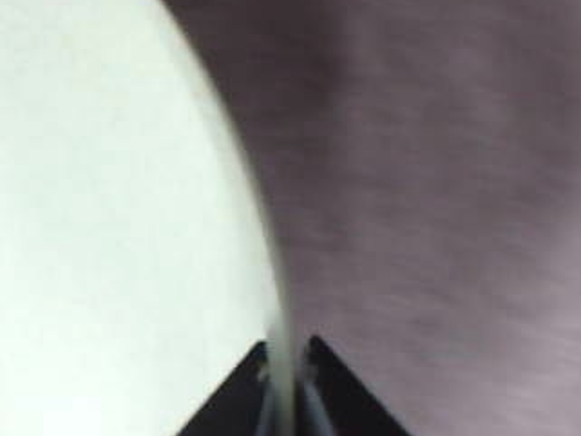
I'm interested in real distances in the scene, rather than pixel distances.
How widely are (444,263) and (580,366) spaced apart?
0.039 metres

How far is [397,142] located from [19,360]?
104mm

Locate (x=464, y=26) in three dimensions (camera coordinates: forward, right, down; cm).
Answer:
(19.8, 4.2, -4.7)

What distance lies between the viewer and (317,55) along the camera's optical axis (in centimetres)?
21.5

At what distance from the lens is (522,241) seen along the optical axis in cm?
19.6

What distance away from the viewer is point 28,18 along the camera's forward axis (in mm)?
160

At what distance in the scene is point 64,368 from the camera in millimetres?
170

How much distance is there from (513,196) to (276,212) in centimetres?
6.4

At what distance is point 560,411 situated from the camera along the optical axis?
0.640ft

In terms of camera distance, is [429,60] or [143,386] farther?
[429,60]

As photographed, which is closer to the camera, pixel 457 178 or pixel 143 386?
pixel 143 386

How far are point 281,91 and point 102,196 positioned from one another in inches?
2.97

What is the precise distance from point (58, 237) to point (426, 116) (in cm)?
9.4

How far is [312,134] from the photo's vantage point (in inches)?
8.54

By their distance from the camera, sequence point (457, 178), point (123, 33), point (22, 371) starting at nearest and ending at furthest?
point (123, 33) < point (22, 371) < point (457, 178)

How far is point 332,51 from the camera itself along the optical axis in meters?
0.213

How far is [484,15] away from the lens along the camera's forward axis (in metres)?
0.196

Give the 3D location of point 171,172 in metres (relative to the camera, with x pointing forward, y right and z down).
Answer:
(0.153, -0.022, -0.009)

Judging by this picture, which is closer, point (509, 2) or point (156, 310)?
point (156, 310)

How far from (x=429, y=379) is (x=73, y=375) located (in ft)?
0.294

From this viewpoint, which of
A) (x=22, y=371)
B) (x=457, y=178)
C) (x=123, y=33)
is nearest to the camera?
(x=123, y=33)

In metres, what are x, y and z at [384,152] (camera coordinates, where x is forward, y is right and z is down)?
(0.209, 0.024, -0.017)

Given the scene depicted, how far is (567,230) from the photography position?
0.191 metres
